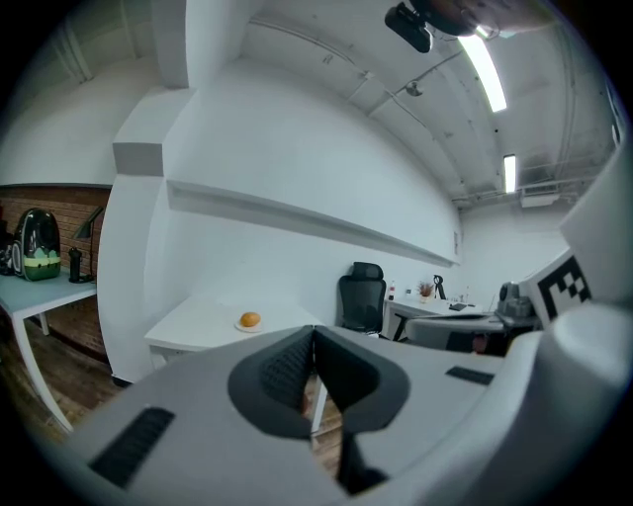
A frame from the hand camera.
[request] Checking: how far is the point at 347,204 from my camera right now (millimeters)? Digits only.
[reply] 1229
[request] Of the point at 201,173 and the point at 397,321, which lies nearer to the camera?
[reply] point at 201,173
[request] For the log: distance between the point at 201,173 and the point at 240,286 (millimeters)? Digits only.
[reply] 784
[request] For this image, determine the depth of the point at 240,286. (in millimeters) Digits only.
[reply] 965
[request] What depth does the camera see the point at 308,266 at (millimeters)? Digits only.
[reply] 1211
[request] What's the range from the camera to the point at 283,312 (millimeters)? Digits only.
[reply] 886
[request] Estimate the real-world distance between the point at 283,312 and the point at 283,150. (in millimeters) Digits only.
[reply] 1143
